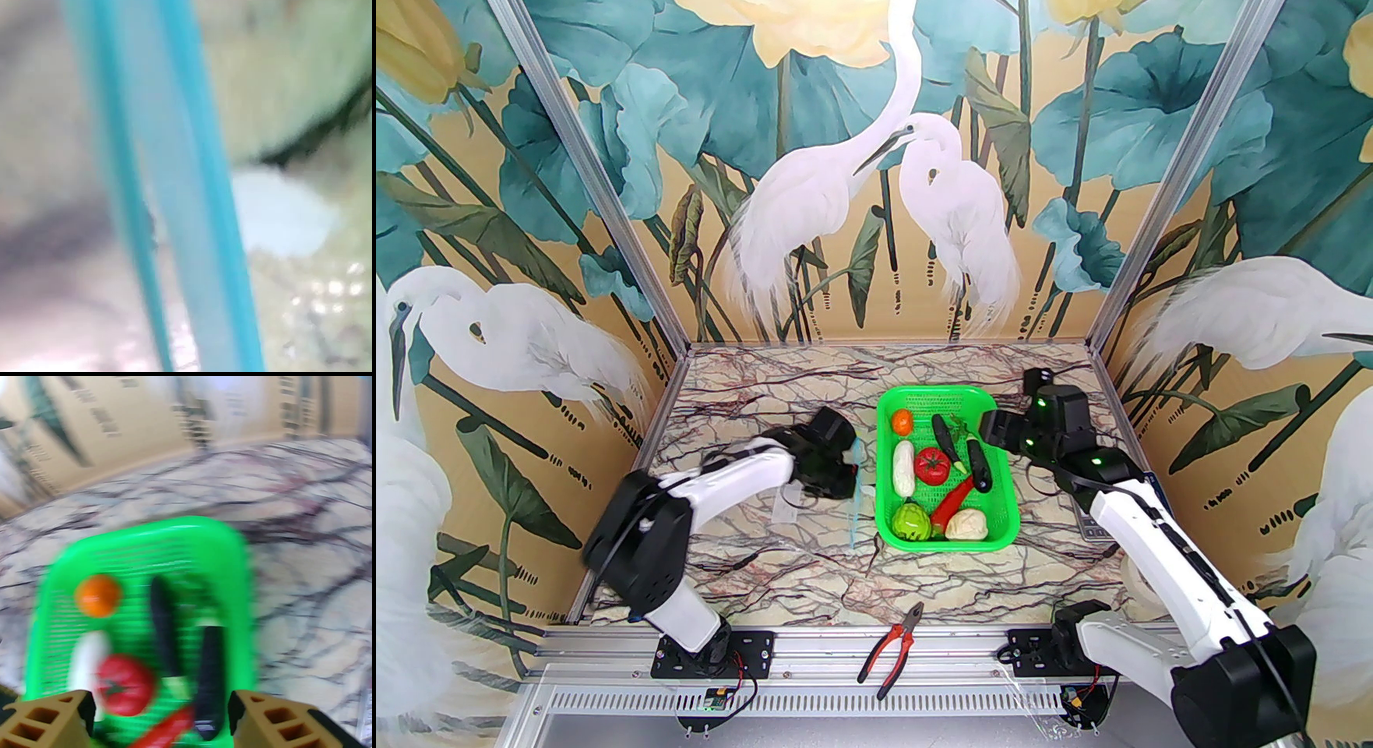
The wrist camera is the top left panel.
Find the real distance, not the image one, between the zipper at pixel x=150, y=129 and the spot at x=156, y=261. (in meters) About 0.030 m.
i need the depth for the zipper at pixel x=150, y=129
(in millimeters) About 130 mm.
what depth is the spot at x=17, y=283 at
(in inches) About 5.0 in.
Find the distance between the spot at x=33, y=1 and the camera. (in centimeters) About 11.8 cm.
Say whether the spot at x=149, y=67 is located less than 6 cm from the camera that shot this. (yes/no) No.
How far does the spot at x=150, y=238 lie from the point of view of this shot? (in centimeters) About 13.4 cm.
